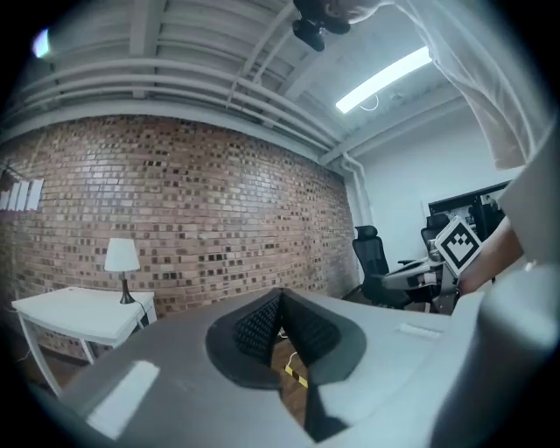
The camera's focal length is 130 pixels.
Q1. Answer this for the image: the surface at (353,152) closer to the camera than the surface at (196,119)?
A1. no

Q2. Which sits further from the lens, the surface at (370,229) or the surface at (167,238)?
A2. the surface at (370,229)

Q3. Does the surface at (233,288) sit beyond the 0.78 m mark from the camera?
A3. yes

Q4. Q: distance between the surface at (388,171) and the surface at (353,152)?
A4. 0.75 m

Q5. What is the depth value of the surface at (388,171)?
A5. 1.88 m

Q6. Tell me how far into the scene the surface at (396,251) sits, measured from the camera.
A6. 1.78 m

